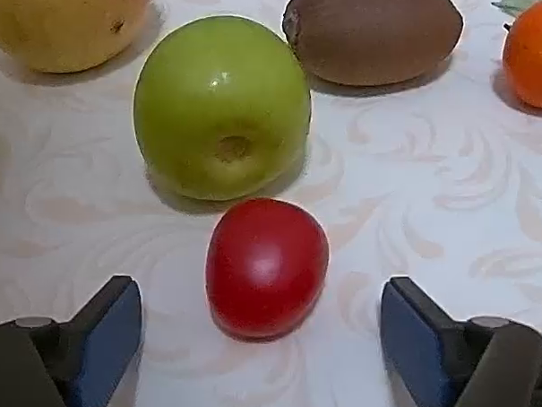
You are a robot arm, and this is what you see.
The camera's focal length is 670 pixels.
Relative to the kiwi at (373, 27), is steering to the left a move away from or toward it?
(A) toward
(B) away from
=> B
If you covered the right half of this photo with your hand, would most of the kiwi at (373, 27) still be visible?
(A) yes
(B) no
=> B
If you swept your eyes down from the top edge of the picture, which of the red tomato at (265, 268) or the kiwi at (373, 27) would you come to first?
(A) the red tomato
(B) the kiwi
=> B
If a background remover erased everything farther away than the nearer of the red tomato at (265, 268) and the kiwi at (373, 27), would the red tomato at (265, 268) survive?
(A) no
(B) yes
=> B
